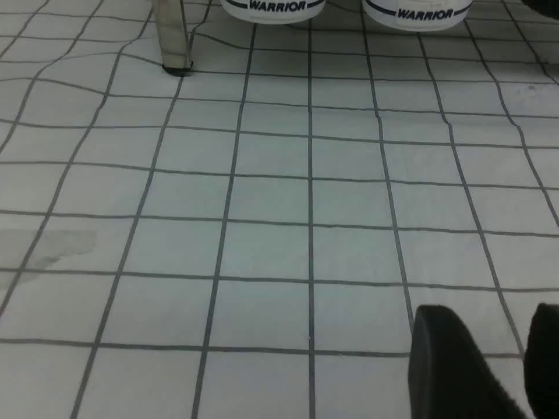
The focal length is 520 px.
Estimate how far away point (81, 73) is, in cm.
38.8
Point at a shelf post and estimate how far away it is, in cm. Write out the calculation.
Position in the image: (174, 42)
Edge pixels: (157, 39), (188, 35)
Size in the image = sqrt((188 - 157)^2 + (39 - 35)^2) = 31 px
Actual size ≈ 2.2 cm
Distance from the camera = focal length * actual size / size in the image = 520 * 2.2 / 31 = 36.9 cm
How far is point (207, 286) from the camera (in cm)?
26.2
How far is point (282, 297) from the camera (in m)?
0.26
